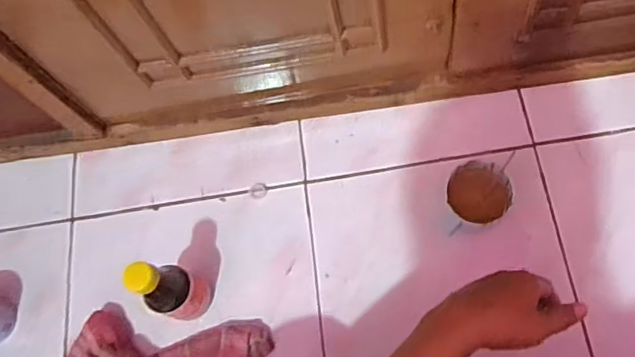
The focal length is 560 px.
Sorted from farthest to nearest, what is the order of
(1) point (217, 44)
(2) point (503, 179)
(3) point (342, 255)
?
1. (1) point (217, 44)
2. (3) point (342, 255)
3. (2) point (503, 179)

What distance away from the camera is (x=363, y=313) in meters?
0.667

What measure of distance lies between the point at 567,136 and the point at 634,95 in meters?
0.111

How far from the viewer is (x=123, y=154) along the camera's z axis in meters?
0.806

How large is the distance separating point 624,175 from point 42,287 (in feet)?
2.443

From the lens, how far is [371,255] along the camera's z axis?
685 mm

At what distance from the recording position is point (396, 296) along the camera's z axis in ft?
2.172

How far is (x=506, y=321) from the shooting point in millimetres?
446

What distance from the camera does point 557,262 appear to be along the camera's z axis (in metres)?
0.642

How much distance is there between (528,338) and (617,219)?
281 mm

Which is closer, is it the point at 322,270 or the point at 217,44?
the point at 322,270

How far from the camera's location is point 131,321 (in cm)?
71.7

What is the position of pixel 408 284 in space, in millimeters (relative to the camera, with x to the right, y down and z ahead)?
(110, 127, 661)

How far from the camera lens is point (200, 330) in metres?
0.700

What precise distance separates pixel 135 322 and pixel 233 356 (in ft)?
0.439

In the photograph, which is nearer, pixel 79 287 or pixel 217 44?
pixel 79 287

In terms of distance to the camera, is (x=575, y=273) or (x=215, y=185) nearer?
(x=575, y=273)

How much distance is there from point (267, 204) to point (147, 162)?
0.183m

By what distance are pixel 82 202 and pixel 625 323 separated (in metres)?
0.697

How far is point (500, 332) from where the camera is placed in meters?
0.442

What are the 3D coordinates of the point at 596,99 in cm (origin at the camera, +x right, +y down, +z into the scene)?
(37.4, -10.6, 70.8)

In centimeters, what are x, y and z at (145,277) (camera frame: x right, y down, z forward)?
(-16.8, 10.0, 58.7)

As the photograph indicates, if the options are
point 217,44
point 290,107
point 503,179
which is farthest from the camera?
point 217,44
